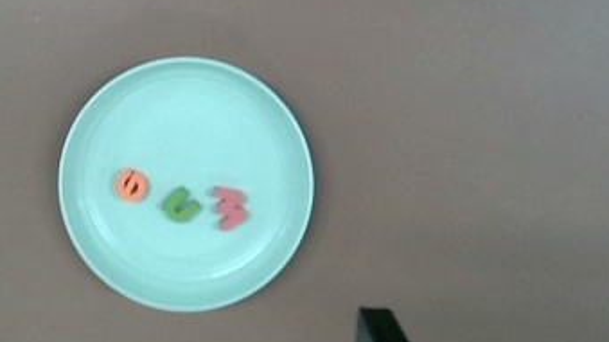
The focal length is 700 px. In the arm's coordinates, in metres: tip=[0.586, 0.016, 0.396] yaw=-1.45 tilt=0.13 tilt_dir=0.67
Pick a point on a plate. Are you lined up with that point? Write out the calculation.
Plate: pixel (196, 125)
Where the gripper would land: (218, 139)
Offset right in the image ~ -0.017 m
Offset up in the image ~ 0.012 m
Image right, in the arm's axes = (cos(yaw), sin(yaw)) = (cos(-1.45), sin(-1.45)) = (0.121, -0.993)
Image up, in the arm's axes = (-sin(yaw), cos(yaw)) = (0.993, 0.121)
Move = offset right * image right + offset up * image up = -0.017 * (0.121, -0.993) + 0.012 * (0.993, 0.121) = (0.010, 0.018) m
New position = tip + move = (0.586, 0.016) + (0.010, 0.018) = (0.596, 0.034) m
Length of the move = sqrt(0.010**2 + 0.018**2) = 0.021 m
Lined up (within 0.02 m)? 0.021 >= 0.02, so no
